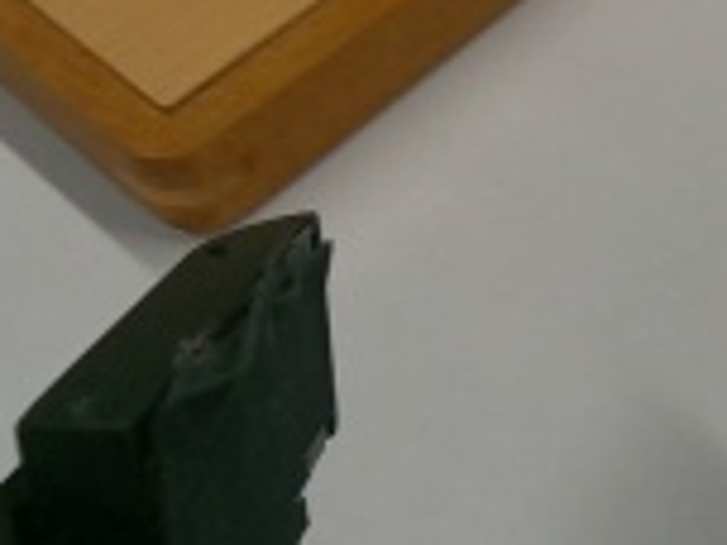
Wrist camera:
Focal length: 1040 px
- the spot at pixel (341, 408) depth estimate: 0.157 meters
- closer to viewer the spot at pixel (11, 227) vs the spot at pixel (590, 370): the spot at pixel (590, 370)
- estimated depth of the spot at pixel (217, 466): 0.077 meters
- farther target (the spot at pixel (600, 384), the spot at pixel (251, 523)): the spot at pixel (600, 384)
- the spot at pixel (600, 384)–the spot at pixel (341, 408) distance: 0.038 meters
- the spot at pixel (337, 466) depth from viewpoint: 0.153 meters
